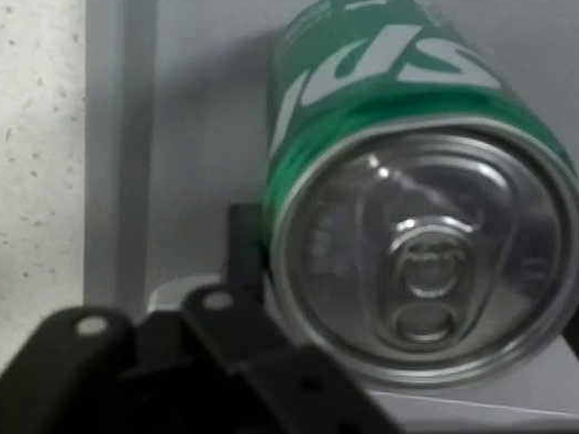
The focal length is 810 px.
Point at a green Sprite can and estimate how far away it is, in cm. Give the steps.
Location: (426, 220)
Endpoints: (266, 187), (578, 187)
Apparent span = 578 - 266 = 312 px
Actual span ~ 5.1 cm
Depth = focal length * actual span / apparent span = 810 * 5.1 / 312 = 13.2 cm
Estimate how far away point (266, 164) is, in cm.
28.1
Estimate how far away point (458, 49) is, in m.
0.159
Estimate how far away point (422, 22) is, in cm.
18.0
